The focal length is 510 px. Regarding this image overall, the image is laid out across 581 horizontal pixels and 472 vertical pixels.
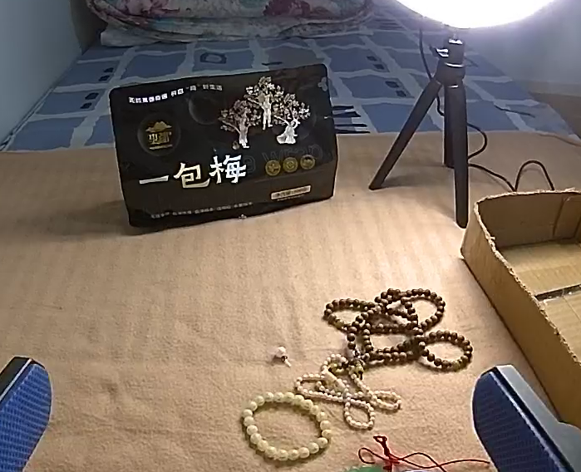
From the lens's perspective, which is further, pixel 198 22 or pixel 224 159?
pixel 198 22

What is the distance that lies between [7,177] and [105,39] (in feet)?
2.219

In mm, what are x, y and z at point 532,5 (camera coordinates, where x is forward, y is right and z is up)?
(456, 258, 238)

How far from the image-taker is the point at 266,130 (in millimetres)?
533

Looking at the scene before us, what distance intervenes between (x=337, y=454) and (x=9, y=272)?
360 mm

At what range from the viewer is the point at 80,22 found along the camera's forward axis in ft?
3.690

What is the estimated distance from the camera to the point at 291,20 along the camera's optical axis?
1.193 metres

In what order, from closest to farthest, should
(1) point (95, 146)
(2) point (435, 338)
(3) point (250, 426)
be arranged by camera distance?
(3) point (250, 426) → (2) point (435, 338) → (1) point (95, 146)

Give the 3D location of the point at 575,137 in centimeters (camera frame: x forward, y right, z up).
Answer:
(78.2, 49.9, 16.6)

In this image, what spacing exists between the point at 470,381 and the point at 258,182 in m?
0.296

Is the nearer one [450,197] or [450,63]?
[450,63]

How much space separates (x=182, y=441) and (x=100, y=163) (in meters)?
0.430

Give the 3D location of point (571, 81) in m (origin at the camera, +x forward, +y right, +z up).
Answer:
(1.888, 1.214, 0.644)

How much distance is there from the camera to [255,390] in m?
0.373

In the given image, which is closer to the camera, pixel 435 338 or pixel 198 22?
pixel 435 338

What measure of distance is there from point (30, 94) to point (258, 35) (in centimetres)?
58.3

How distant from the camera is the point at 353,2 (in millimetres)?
1184

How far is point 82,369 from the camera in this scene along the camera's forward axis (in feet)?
1.238

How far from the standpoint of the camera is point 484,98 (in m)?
0.918

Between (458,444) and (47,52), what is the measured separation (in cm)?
102.1

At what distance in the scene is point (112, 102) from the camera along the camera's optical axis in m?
0.475

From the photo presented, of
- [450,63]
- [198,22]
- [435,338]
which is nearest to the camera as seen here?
[435,338]

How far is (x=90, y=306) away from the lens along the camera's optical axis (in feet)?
1.425
